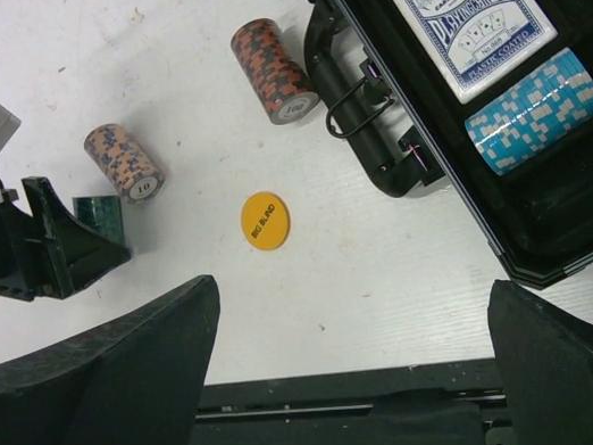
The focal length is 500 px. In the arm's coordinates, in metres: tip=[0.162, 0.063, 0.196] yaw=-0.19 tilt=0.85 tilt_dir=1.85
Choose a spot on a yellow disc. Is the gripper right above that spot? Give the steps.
Yellow disc: pixel (264, 211)
Where the gripper would land: (476, 225)
Offset right in the image ~ -0.189 m
Offset up in the image ~ -0.007 m, after correcting for the viewing angle (in raw pixels, the point is above the landing spot)
Image right, in the arm's axes = (cos(yaw), sin(yaw)) = (cos(-0.19), sin(-0.19)) = (0.982, -0.189)
Image up, in the arm's axes = (-sin(yaw), cos(yaw)) = (0.189, 0.982)
Move = offset right * image right + offset up * image up = -0.189 * (0.982, -0.189) + (-0.007) * (0.189, 0.982) = (-0.187, 0.029) m
Goal = tip + move = (0.162, 0.063) + (-0.187, 0.029) = (-0.025, 0.092) m
Length of the move = sqrt((-0.187)**2 + 0.029**2) = 0.189 m
Lined up (within 0.02 m)? 0.189 >= 0.02, so no
